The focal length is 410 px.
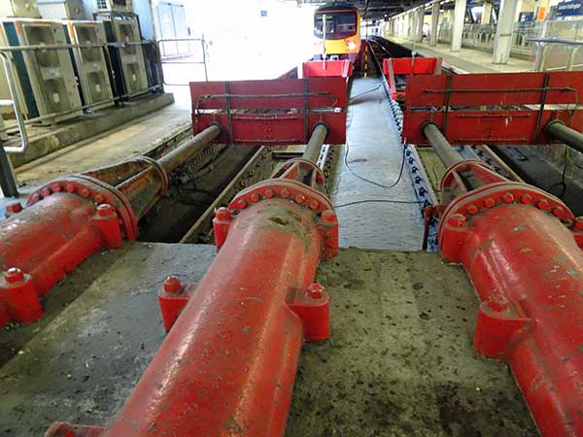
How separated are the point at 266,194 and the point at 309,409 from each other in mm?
1073

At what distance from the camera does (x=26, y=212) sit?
7.26 ft

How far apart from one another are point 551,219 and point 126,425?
1.91 meters

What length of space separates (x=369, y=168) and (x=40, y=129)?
487cm

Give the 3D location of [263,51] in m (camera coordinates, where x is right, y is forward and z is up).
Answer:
(-1.57, 23.30, 9.42)

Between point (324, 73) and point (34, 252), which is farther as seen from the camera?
point (324, 73)

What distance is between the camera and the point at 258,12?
26203 millimetres

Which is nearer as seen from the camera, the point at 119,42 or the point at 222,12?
the point at 119,42

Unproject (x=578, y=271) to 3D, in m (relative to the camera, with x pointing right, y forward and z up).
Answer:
(1.06, 1.53, -0.20)

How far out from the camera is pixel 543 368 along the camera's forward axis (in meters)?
1.31

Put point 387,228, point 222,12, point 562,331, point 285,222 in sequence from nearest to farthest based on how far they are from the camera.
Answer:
point 562,331, point 285,222, point 387,228, point 222,12

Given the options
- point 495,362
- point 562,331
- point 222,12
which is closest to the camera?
point 562,331

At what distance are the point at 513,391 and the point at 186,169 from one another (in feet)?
15.7

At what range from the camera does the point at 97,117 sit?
674cm

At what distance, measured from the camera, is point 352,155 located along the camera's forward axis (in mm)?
7027

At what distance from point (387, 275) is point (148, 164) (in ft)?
6.87

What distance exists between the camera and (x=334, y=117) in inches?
177

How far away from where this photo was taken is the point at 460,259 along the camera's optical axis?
85.5 inches

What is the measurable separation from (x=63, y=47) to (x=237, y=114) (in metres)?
2.86

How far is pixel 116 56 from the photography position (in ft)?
25.3

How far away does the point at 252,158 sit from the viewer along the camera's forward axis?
23.9 feet

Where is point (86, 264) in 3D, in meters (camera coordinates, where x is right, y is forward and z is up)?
(-1.18, 2.39, -0.27)

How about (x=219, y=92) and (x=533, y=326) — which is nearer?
(x=533, y=326)
